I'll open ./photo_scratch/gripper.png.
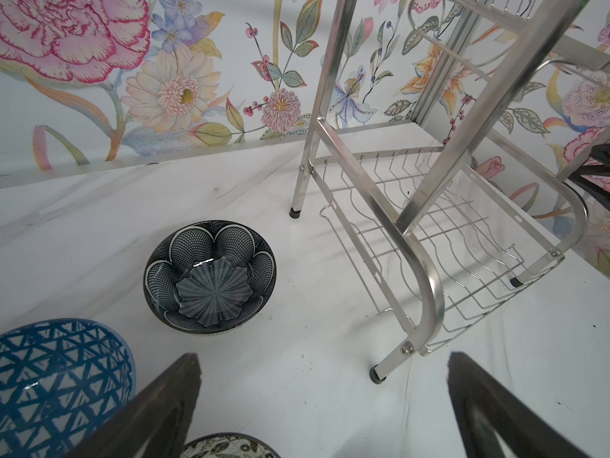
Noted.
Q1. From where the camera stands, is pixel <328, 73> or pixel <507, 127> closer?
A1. pixel <328, 73>

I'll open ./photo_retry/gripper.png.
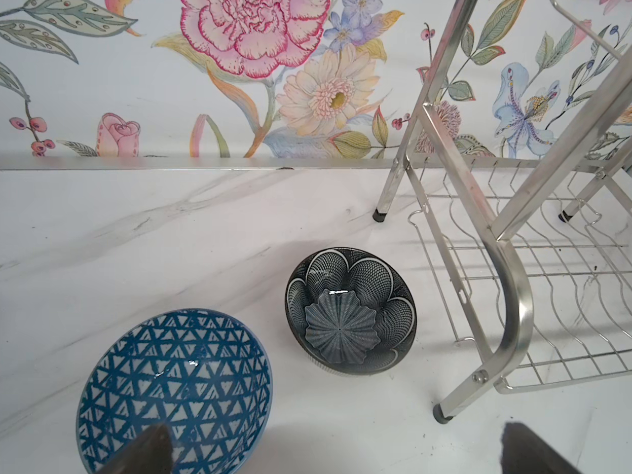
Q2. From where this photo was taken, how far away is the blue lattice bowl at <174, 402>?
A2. approximately 26.6 cm

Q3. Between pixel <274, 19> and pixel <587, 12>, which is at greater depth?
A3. pixel <587, 12>

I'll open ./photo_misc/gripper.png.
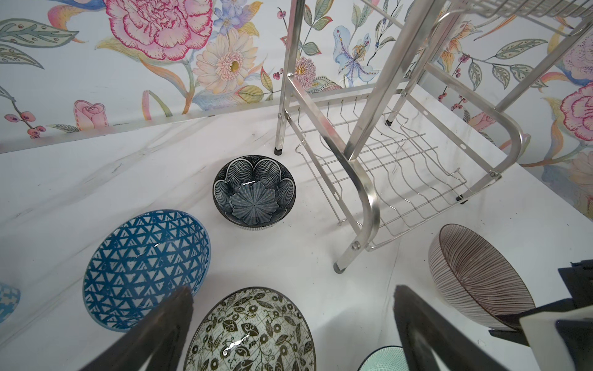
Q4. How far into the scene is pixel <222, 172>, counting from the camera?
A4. approximately 30.0 cm

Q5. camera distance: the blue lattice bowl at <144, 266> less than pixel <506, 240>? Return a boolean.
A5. true

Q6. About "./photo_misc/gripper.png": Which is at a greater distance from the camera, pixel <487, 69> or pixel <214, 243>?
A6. pixel <487, 69>

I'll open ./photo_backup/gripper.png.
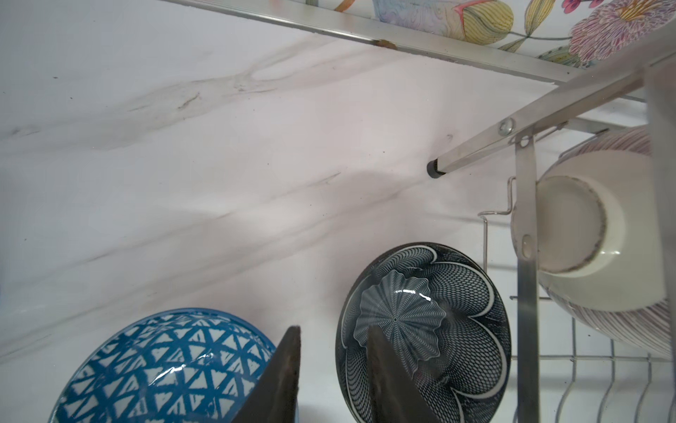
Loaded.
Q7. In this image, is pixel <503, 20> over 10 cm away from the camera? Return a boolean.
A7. true

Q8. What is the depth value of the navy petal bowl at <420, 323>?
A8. approximately 18.9 cm

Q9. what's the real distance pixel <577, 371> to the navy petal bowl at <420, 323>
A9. approximately 17.3 cm

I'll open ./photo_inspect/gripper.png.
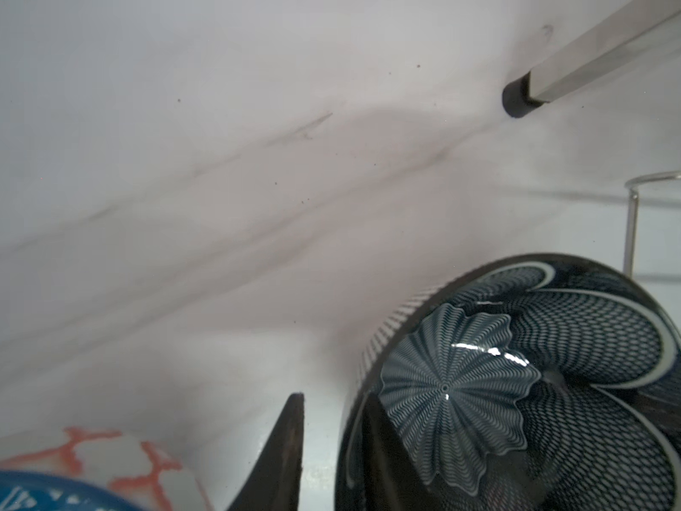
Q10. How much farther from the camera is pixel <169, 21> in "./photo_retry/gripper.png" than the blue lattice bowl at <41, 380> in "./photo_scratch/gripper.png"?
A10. 15.8 cm

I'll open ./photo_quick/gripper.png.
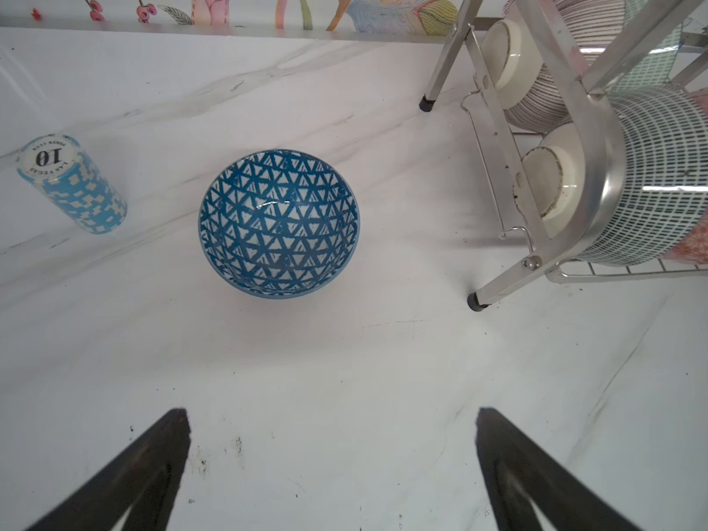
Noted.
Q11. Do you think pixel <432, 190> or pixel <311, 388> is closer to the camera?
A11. pixel <311, 388>

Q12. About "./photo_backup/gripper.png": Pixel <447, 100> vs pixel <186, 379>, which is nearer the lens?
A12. pixel <186, 379>

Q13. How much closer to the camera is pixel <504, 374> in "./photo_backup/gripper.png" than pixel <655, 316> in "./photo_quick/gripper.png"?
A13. 16.1 cm

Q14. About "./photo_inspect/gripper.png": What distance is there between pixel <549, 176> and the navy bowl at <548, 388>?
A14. approximately 9.2 cm

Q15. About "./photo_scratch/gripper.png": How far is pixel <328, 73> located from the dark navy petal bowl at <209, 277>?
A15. approximately 23.8 cm

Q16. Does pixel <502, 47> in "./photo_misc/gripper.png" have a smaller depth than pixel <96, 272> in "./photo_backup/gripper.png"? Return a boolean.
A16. false

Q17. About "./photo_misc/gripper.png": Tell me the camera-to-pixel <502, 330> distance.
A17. approximately 21.0 cm

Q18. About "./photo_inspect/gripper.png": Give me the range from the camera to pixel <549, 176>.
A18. approximately 14.3 cm

